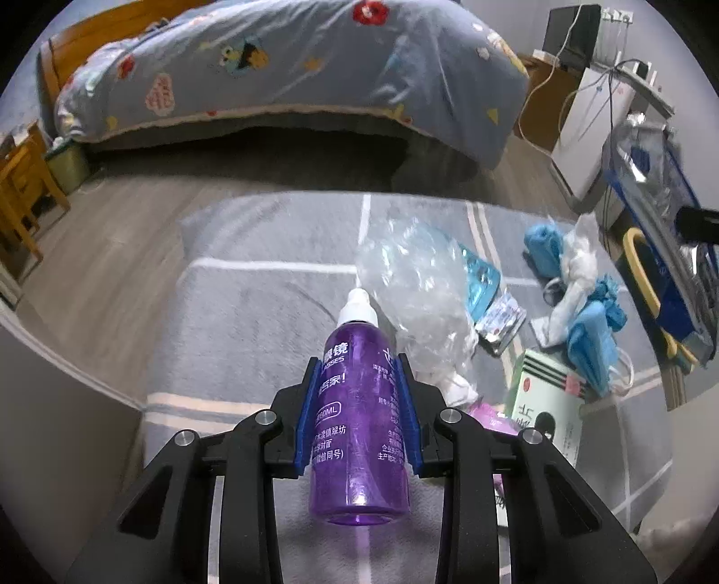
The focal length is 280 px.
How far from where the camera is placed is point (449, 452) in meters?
0.07

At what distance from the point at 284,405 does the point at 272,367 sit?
0.313 ft

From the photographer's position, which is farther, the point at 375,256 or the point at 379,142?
the point at 379,142

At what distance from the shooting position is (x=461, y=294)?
166 mm

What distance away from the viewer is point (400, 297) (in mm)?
159

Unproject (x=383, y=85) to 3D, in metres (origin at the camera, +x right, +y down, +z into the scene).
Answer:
(0.047, -0.429, 0.440)

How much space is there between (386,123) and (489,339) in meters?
0.55

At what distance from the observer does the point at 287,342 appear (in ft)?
0.61

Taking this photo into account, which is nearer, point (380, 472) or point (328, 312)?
point (380, 472)

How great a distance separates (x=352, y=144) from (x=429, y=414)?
0.91 m

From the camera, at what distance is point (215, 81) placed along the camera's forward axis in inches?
19.06

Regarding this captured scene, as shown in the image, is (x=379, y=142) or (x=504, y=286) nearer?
(x=504, y=286)

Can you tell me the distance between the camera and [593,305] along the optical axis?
0.584 feet

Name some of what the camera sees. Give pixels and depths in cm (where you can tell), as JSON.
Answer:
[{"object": "grey rug", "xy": [252, 315], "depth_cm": 19.4}, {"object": "small foil blister pack", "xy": [501, 321], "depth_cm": 20.0}, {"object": "pink wrapper", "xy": [488, 416], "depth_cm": 13.4}, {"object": "crumpled clear plastic bag", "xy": [418, 288]}, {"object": "bottle", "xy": [360, 431], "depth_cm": 7.8}, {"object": "bed", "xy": [288, 77], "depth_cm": 46.5}]

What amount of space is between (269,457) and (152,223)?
2.511ft

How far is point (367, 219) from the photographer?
10.23 inches

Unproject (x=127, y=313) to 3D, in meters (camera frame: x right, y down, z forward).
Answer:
(-0.480, 0.034, 0.420)

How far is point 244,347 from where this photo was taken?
18.0 centimetres
